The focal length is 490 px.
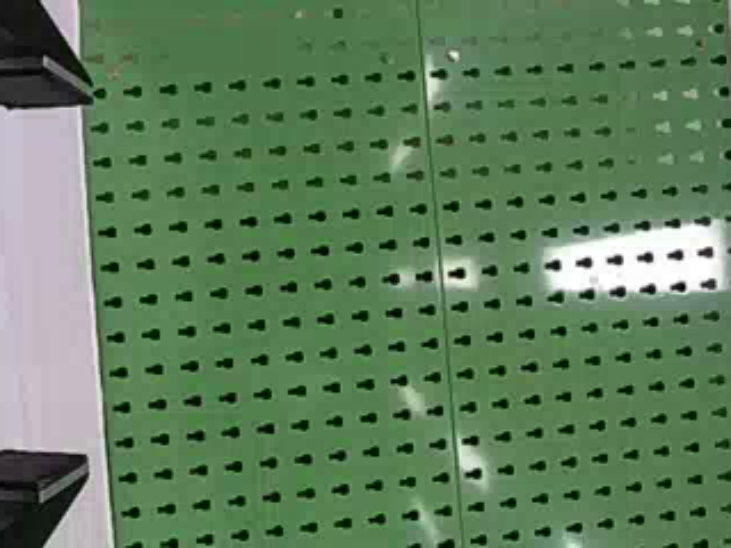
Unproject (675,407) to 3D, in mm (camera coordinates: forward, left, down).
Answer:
(791, -471, 205)

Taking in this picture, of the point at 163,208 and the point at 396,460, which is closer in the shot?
the point at 163,208

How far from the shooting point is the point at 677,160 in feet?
2.633

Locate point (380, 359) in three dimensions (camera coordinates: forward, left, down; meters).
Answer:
(0.721, -0.020, 0.125)

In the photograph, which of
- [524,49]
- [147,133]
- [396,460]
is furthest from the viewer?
[524,49]

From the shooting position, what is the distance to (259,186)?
2.298 ft

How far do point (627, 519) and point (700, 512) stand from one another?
0.122 metres

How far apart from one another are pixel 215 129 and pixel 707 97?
0.758 m

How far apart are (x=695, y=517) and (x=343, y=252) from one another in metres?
0.676

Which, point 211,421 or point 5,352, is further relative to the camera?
point 211,421

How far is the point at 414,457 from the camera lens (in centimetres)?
72.6

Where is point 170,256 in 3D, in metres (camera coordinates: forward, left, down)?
(0.677, 0.278, -0.024)

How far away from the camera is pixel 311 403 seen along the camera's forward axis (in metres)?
0.704

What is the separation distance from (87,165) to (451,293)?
553mm

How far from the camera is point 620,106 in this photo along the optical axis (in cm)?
79.1

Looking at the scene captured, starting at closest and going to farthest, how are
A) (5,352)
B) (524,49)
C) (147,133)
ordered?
(5,352)
(147,133)
(524,49)

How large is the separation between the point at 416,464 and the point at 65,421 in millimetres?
482

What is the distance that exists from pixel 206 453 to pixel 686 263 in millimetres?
777

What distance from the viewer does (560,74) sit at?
778 mm

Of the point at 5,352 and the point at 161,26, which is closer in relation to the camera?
the point at 5,352

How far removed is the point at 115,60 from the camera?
0.672 m

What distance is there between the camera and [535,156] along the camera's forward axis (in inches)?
30.20

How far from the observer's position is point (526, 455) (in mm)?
753
